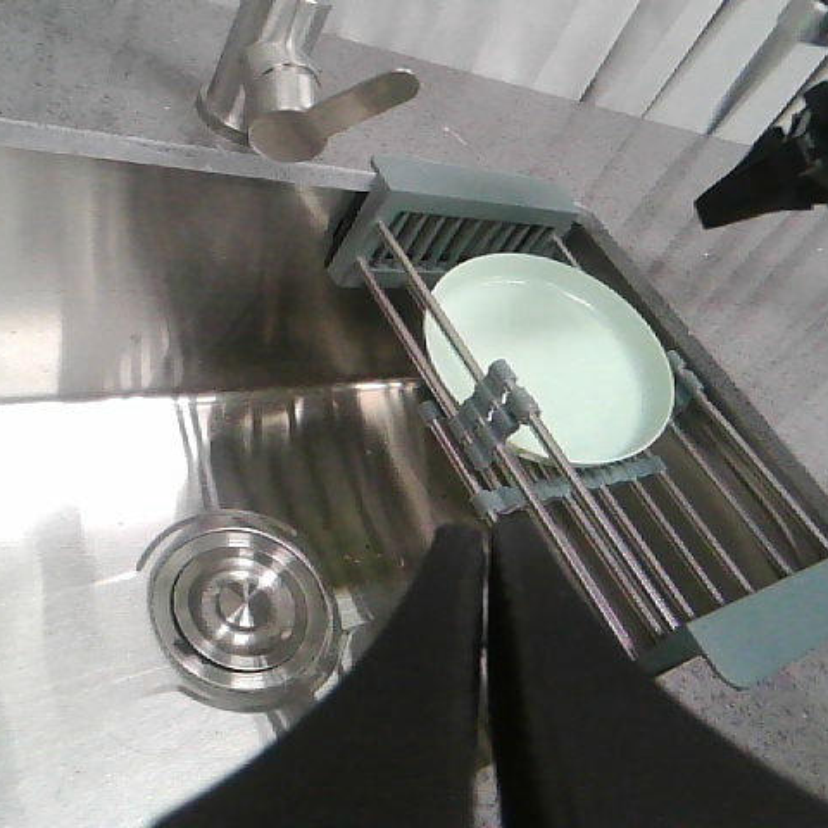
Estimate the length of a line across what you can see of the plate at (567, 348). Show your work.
True size ≈ 17.6 cm
Edge pixels: (482, 257), (653, 439)
Apparent size = √((653 − 482)² + (439 − 257)²) = 250 px
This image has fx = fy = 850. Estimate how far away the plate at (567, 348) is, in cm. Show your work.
Distance from the camera = focal length × true size ÷ apparent size = 850 × 17.6 ÷ 250 = 59.8 cm
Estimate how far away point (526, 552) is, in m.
0.105
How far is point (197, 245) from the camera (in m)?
0.507
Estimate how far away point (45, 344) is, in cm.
50.4
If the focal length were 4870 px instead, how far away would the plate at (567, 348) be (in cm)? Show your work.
Distance from the camera = focal length × true size ÷ apparent size = 4870 × 17.6 ÷ 250 = 342.8 cm
